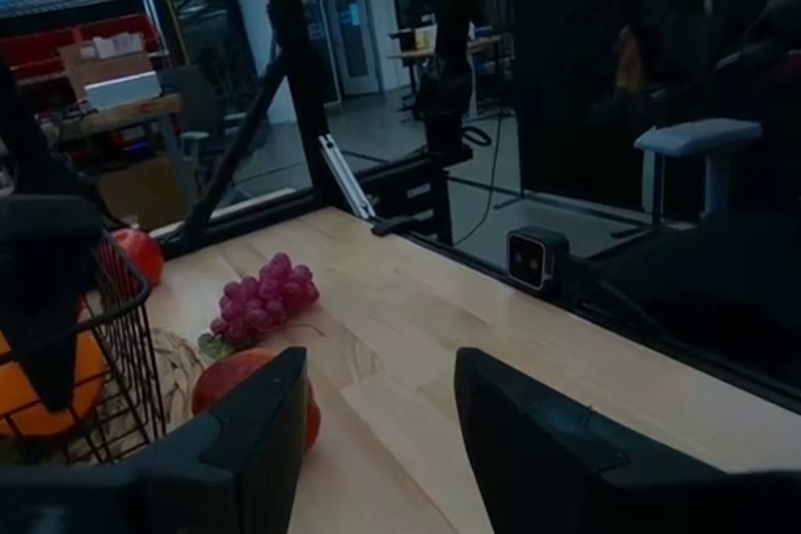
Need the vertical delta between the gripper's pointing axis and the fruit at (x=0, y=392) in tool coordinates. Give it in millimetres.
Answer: 98 down
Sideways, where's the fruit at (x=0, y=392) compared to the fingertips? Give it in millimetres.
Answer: 205 left
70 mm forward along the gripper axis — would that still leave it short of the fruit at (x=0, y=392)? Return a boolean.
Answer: True
